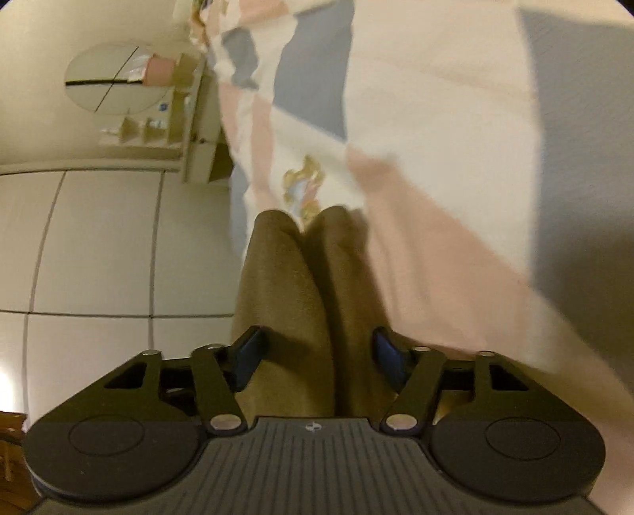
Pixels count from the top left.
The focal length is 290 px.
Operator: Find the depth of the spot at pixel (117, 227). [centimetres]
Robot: 120.3 cm
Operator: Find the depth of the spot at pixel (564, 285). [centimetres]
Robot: 7.0 cm
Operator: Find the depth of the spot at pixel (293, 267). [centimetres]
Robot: 13.3 cm
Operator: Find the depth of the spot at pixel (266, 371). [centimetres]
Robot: 12.3 cm
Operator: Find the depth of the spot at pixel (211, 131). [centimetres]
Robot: 99.4 cm
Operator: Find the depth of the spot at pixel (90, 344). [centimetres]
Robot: 91.4 cm
